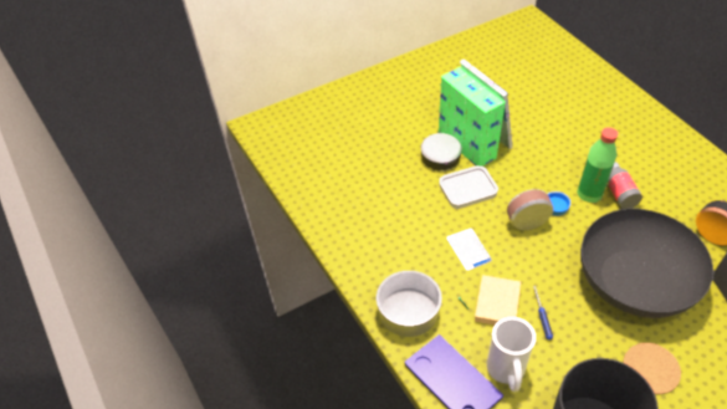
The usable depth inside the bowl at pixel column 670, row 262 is 6 cm.
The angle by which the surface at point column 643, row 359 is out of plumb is 90°.
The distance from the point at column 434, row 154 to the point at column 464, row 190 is 10 cm.
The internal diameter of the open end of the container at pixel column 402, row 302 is 11 cm.
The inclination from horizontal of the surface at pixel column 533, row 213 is 90°.
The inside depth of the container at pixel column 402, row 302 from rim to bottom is 5 cm.
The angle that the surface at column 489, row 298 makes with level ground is 0°.
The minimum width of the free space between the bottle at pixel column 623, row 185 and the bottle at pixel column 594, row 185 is 1 cm.
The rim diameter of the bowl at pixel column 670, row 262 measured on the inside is 23 cm.
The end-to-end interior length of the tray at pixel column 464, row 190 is 10 cm.
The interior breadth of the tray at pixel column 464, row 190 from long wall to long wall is 7 cm.
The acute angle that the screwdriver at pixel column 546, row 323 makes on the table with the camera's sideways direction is 85°.
